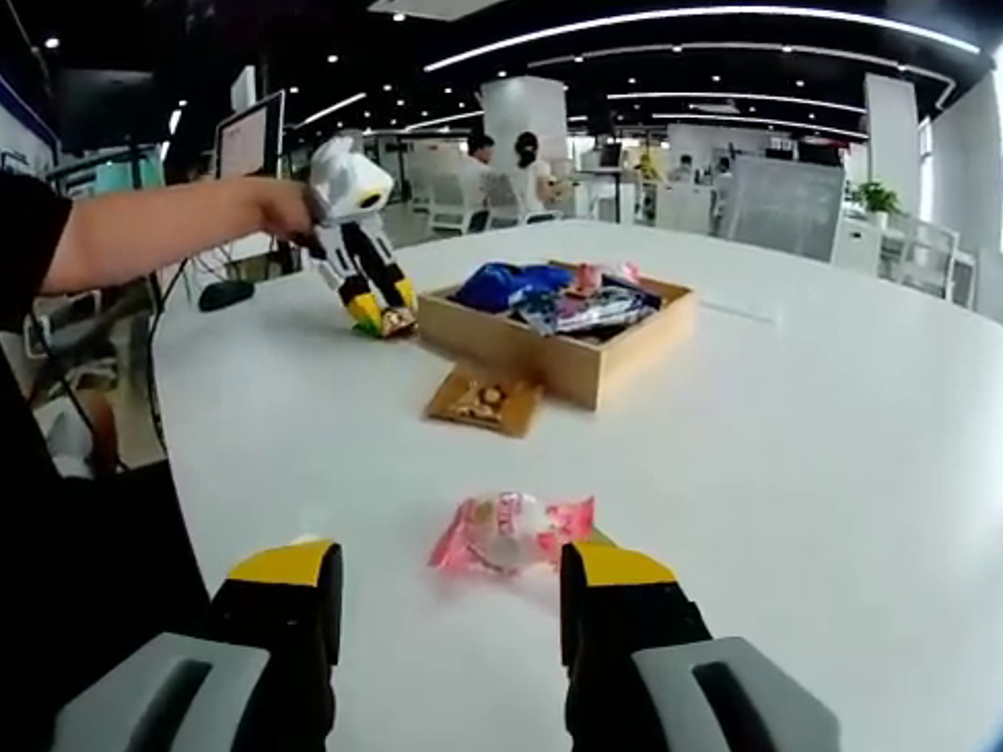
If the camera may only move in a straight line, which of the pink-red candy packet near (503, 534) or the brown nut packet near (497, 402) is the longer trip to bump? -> the brown nut packet
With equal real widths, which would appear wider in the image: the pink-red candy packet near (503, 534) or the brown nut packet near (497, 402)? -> the pink-red candy packet
